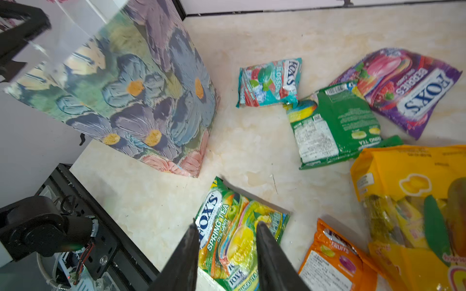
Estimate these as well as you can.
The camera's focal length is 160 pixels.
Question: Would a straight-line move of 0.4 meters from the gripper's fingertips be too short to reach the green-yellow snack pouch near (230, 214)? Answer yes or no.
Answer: No.

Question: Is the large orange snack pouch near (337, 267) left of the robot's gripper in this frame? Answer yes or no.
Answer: No.

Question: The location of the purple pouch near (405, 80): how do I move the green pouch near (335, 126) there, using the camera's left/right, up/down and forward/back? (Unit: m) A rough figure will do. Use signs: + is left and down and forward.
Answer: (-0.12, -0.07, 0.00)

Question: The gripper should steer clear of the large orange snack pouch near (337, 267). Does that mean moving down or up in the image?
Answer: up

